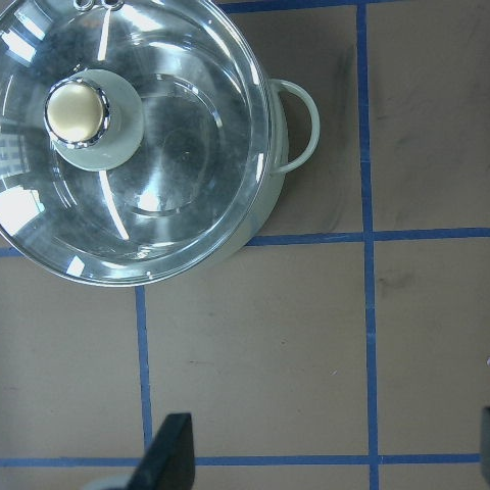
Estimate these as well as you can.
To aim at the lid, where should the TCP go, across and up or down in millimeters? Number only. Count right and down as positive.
-133, -124
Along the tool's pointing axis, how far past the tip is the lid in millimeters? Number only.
170
